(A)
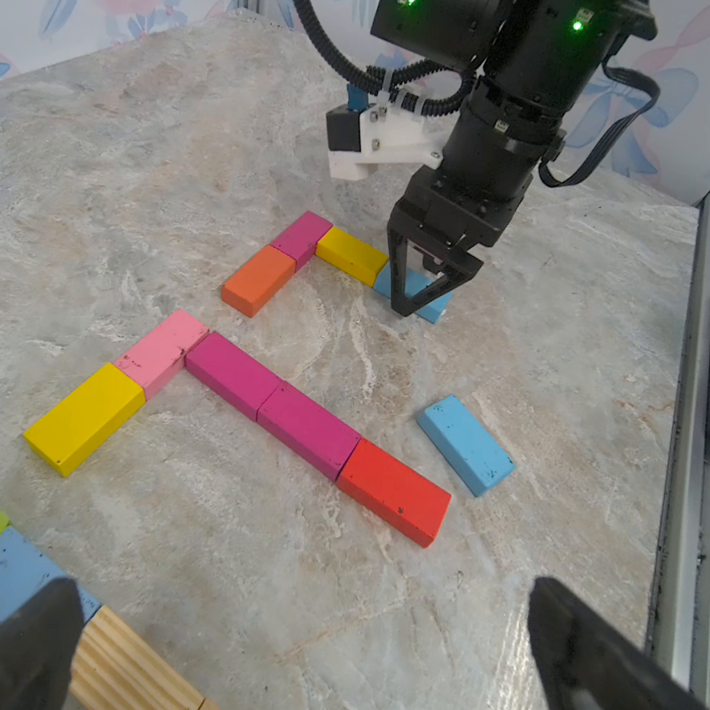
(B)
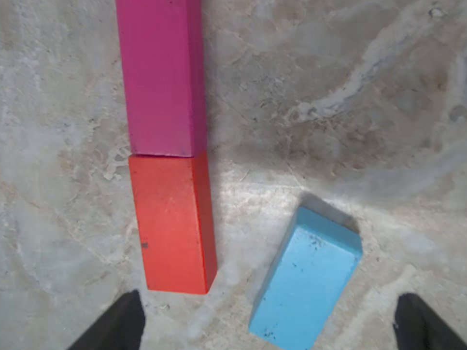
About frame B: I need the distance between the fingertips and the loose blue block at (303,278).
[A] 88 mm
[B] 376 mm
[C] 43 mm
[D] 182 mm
[C] 43 mm
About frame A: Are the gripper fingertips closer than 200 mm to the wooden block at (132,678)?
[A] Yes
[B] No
[A] Yes
